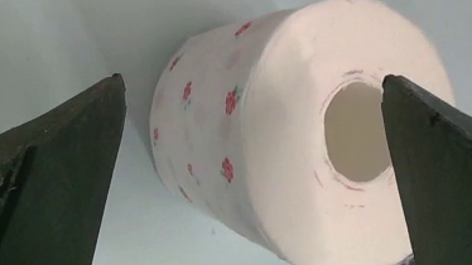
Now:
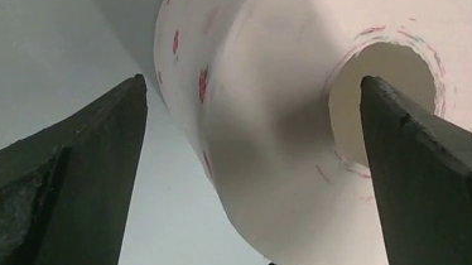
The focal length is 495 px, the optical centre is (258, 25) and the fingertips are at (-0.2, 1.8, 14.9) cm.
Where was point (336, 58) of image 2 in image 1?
[330, 89]
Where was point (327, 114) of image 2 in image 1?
[323, 131]
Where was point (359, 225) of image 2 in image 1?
[344, 228]
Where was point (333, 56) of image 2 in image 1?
[328, 86]
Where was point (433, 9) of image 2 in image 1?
[395, 64]
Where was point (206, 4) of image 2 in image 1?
[225, 52]
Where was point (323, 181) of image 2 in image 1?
[319, 185]
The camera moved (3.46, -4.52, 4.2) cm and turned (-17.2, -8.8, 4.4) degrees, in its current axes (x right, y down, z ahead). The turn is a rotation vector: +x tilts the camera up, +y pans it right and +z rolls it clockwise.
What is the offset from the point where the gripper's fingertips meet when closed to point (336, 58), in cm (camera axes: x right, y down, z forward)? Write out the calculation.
In image 1: (330, 89)
Lens distortion: small
Without the rotation = (330, 89) rotated by (17.2, 8.8, -4.4) degrees = (411, -70)
Shift in y = -70 - 58 = -128 px
Pixels from centre = -70 - 25 = -95 px
Depth = (focal length * move down - pixels from centre * move ahead) / shift = (495 * (-4.52) - (-95) * 4.2) / (-128) = (-2237.4 - (-399)) / (-128) = -1838.4 / (-128) = 14.4 cm
Right of the camera = (x - centre x) * depth / focal length = (336 - 258) * 14.4 / 495 = 2.3 cm
Down from the camera = (y - centre y) * depth / focal length = (58 - 25) * 14.4 / 495 = 1.0 cm
Offset = (right, down, depth) - fingertips = (2.3, 1.0, 14.4) - (-0.2, 1.8, 14.9) = (2.5, -0.8, -0.5) cm
If I closed now, would that point be between the fingertips? maybe
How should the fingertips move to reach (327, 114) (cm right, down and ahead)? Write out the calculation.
In image 1: (323, 131)
Lens distortion: small
Without the rotation = (323, 131) rotated by (17.2, 8.8, -4.4) degrees = (404, -27)
Shift in y = -27 - 114 = -141 px
Pixels from centre = -27 - 25 = -52 px
Depth = (focal length * move down - pixels from centre * move ahead) / shift = (495 * (-4.52) - (-52) * 4.2) / (-141) = (-2237.4 - (-218.4)) / (-141) = -2019 / (-141) = 14.3 cm
Right of the camera = (x - centre x) * depth / focal length = (327 - 258) * 14.3 / 495 = 2.0 cm
Down from the camera = (y - centre y) * depth / focal length = (114 - 25) * 14.3 / 495 = 2.6 cm
Offset = (right, down, depth) - fingertips = (2.0, 2.6, 14.3) - (-0.2, 1.8, 14.9) = (2.2, 0.8, -0.6) cm
If I closed now, would that point be between the fingertips? maybe
